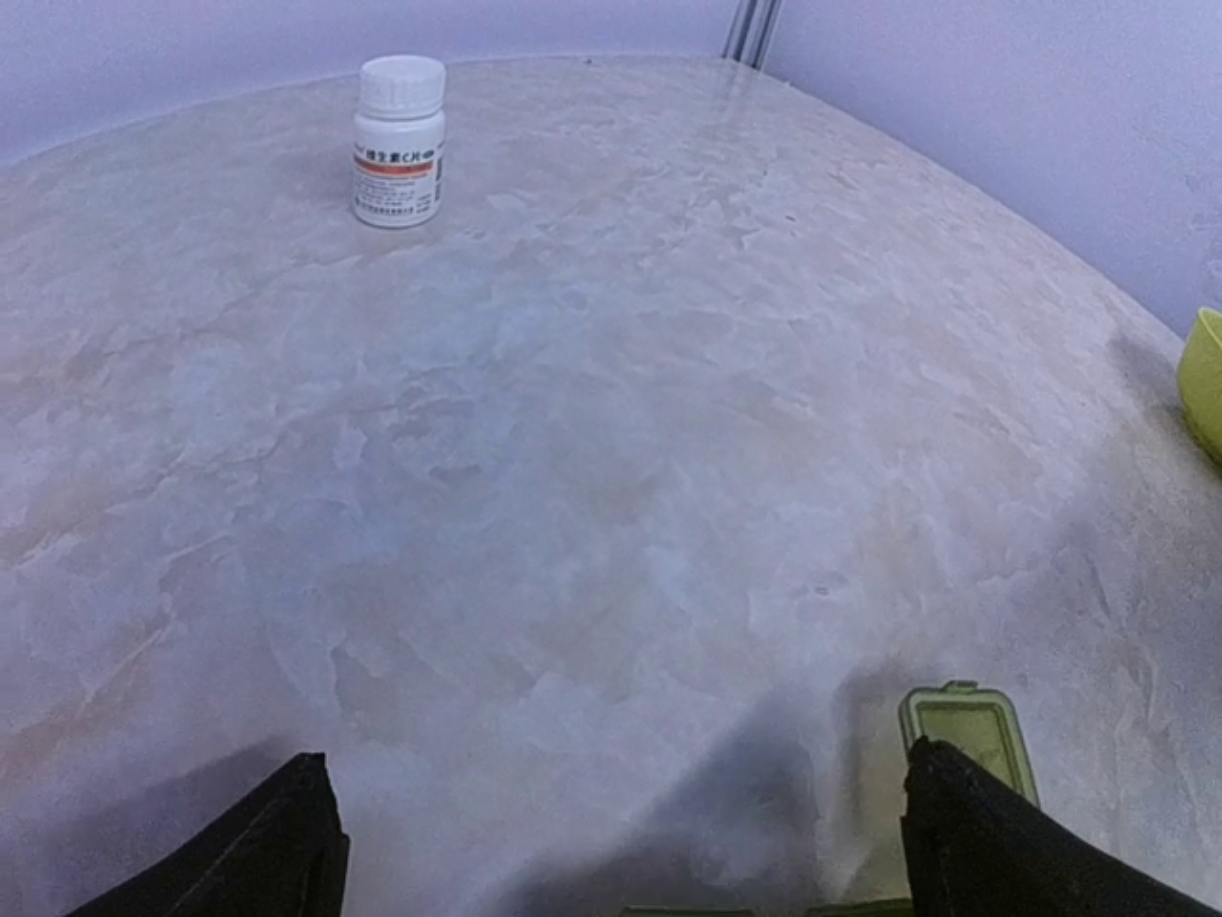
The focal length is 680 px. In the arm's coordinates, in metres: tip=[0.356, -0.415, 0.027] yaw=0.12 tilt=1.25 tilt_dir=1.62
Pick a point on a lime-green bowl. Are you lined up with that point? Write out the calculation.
Lime-green bowl: pixel (1194, 390)
Where the gripper would land if lowered vertically: (598, 824)
Error right in the picture ≈ 0.305 m
Error up in the picture ≈ 0.172 m
Picture right, in the arm's axes = (cos(yaw), sin(yaw)) = (cos(0.12), sin(0.12)) = (0.993, 0.120)
Picture up, in the arm's axes = (-sin(yaw), cos(yaw)) = (-0.120, 0.993)
Move = error right * picture right + error up * picture up = 0.305 * (0.993, 0.120) + 0.172 * (-0.120, 0.993) = (0.282, 0.207) m
Goal = tip + move = (0.356, -0.415) + (0.282, 0.207) = (0.638, -0.208) m
Length of the move = sqrt(0.282^2 + 0.207^2) = 0.350 m
Lined up (within 0.02 m)? 0.350 >= 0.02, so no
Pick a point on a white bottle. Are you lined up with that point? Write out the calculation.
White bottle: pixel (401, 119)
Where the gripper would land if lowered vertically: (598, 824)
Error right in the picture ≈ -0.077 m
Error up in the picture ≈ 0.192 m
Picture right, in the arm's axes = (cos(yaw), sin(yaw)) = (cos(0.12), sin(0.12)) = (0.993, 0.120)
Picture up, in the arm's axes = (-sin(yaw), cos(yaw)) = (-0.120, 0.993)
Move = error right * picture right + error up * picture up = -0.077 * (0.993, 0.120) + 0.192 * (-0.120, 0.993) = (-0.100, 0.181) m
Goal = tip + move = (0.356, -0.415) + (-0.100, 0.181) = (0.256, -0.234) m
Length of the move = sqrt((-0.100)^2 + 0.181^2) = 0.207 m
Lined up (within 0.02 m)? 0.207 >= 0.02, so no
